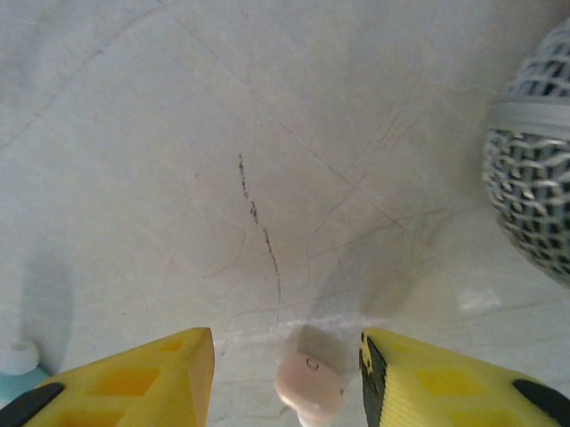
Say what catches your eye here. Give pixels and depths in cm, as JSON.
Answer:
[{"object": "earbud", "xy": [309, 384], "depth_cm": 10.4}]

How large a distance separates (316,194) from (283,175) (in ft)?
0.034

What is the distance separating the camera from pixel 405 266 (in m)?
0.097

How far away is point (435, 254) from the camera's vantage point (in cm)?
9.4

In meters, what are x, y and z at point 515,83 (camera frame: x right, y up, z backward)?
(0.046, 0.026, -0.067)

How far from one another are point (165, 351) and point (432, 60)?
3.52 inches

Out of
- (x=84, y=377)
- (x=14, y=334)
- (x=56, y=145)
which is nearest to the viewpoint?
(x=84, y=377)

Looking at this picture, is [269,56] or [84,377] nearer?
[84,377]

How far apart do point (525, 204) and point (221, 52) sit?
7.7 cm

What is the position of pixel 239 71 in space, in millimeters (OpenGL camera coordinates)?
(-11, 37, -90)

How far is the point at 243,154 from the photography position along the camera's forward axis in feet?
0.318

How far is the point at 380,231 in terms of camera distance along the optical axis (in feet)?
0.312

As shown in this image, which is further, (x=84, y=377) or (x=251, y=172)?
(x=251, y=172)

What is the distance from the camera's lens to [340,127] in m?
0.089

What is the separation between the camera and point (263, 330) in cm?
11.3

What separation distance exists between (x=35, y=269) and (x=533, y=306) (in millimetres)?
161

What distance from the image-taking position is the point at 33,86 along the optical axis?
104 millimetres

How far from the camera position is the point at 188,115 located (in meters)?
0.097
